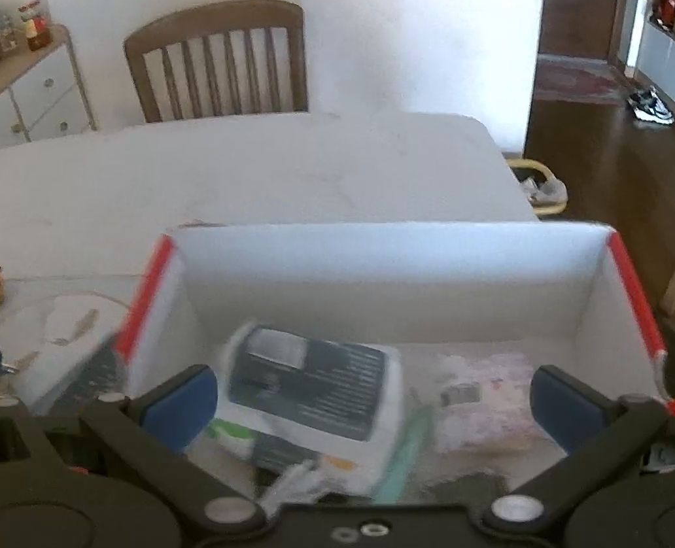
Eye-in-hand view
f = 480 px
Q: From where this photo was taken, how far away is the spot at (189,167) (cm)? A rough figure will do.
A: 55 cm
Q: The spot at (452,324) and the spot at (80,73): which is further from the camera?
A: the spot at (80,73)
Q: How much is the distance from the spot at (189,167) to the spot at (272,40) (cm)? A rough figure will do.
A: 73 cm
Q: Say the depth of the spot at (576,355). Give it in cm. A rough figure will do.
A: 32 cm
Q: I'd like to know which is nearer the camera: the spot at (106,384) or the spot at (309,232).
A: the spot at (309,232)
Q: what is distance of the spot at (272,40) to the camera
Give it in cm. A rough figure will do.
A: 112 cm
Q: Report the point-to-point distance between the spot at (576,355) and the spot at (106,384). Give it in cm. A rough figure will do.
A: 36 cm
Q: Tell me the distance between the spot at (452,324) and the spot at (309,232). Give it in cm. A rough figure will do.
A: 12 cm
